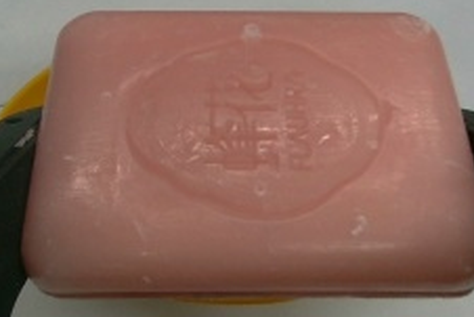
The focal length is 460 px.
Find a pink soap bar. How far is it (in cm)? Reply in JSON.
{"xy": [254, 171], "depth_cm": 7.2}
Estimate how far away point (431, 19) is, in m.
0.207
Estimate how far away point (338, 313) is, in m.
0.156
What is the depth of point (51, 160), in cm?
7.5
